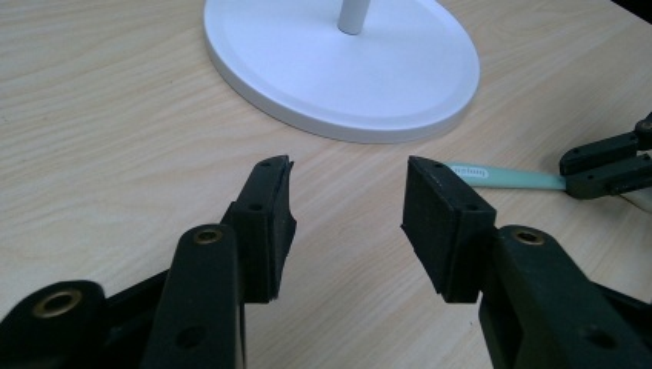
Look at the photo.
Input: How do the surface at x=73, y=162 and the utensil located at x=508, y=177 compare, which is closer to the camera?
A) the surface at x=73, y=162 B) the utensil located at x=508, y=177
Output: A) the surface at x=73, y=162
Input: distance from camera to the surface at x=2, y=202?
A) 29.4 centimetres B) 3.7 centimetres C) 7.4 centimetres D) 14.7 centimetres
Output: D) 14.7 centimetres
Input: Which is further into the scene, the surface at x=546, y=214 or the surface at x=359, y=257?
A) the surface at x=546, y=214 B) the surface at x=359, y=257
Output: A) the surface at x=546, y=214
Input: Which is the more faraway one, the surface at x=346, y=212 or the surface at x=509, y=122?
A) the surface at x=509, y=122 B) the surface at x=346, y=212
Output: A) the surface at x=509, y=122
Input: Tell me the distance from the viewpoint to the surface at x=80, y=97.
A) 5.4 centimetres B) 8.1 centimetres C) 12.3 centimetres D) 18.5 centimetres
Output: D) 18.5 centimetres
